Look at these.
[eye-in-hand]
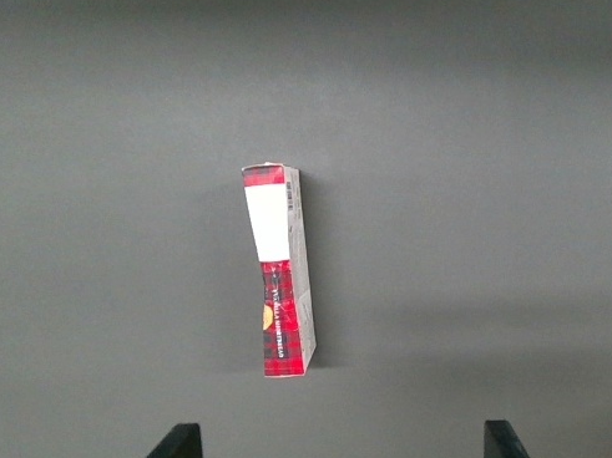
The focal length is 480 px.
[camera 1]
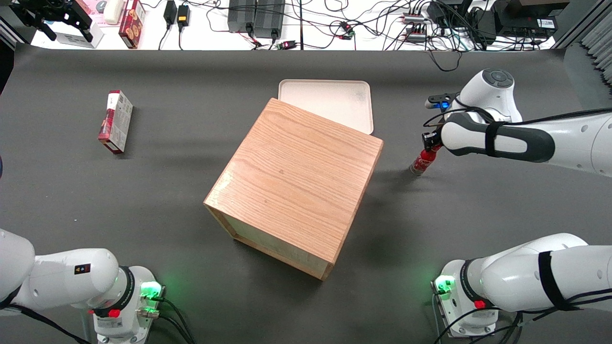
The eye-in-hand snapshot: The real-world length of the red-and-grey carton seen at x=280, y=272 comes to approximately 21.7 cm.
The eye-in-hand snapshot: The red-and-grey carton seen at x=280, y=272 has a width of 4.9 cm.
